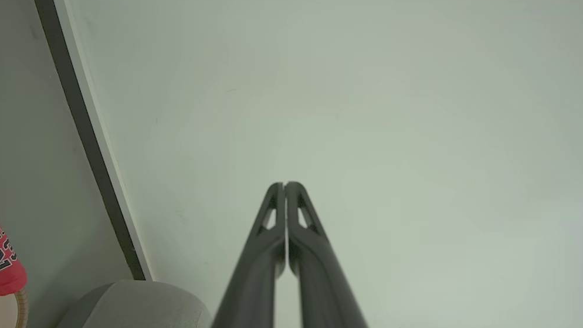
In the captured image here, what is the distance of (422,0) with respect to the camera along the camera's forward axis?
540 mm

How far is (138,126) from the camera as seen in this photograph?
660mm

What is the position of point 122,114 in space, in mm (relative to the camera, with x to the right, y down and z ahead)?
(-392, -116, 643)

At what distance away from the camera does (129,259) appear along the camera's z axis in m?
0.88

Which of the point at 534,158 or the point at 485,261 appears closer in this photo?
the point at 534,158

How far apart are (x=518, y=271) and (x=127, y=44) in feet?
4.13

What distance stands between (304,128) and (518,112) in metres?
0.48

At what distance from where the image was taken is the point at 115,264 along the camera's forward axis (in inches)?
32.54

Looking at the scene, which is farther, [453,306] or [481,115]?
[453,306]

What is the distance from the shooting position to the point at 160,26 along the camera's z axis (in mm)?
554

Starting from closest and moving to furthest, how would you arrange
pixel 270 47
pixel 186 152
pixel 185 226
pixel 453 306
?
pixel 270 47
pixel 186 152
pixel 185 226
pixel 453 306

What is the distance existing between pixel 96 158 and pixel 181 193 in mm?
227

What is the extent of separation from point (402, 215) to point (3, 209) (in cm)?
88.8

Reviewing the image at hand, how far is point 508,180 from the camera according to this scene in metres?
0.74

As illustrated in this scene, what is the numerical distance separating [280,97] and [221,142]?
18.1 cm

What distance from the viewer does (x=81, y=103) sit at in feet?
2.04

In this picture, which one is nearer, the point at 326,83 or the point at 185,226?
the point at 326,83

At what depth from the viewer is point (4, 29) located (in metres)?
0.46

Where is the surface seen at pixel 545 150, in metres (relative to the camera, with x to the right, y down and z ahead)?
(0.616, -0.033, 0.694)

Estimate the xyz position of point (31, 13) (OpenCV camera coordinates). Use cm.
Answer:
(-50.5, -29.5, 51.4)

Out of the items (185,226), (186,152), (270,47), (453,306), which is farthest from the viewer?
(453,306)

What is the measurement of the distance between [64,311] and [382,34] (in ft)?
3.06

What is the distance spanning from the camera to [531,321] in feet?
3.40
